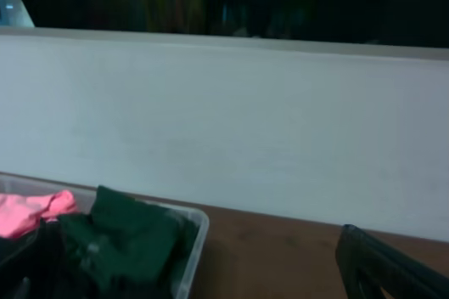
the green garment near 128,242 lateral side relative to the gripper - Left.
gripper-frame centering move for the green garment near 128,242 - 8.9 cm to the left and 17.6 cm down.
